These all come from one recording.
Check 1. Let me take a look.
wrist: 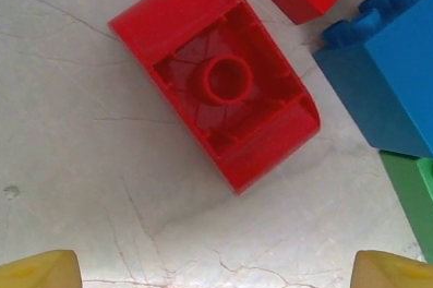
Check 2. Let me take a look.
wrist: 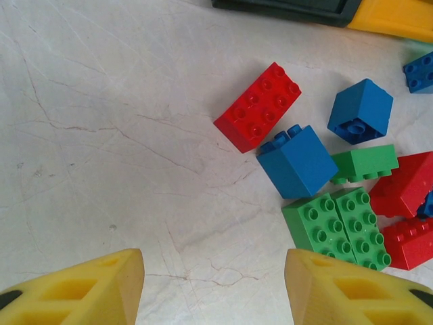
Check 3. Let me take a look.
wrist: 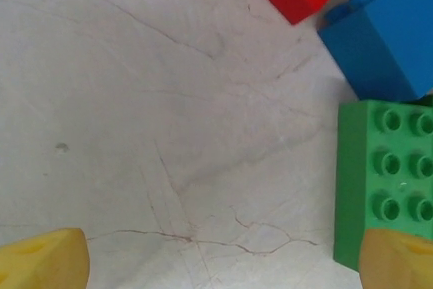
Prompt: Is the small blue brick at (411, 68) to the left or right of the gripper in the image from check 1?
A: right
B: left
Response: A: right

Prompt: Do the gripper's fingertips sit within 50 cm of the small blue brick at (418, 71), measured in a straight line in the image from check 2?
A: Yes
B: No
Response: A: Yes

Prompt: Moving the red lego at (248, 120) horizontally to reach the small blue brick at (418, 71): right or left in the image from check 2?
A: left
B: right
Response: B: right

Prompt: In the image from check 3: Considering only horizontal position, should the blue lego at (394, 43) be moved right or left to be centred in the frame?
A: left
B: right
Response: A: left

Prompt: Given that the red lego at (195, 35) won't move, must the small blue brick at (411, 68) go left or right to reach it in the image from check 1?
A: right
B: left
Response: B: left

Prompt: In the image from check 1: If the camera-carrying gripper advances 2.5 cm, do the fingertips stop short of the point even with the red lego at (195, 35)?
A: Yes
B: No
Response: A: Yes

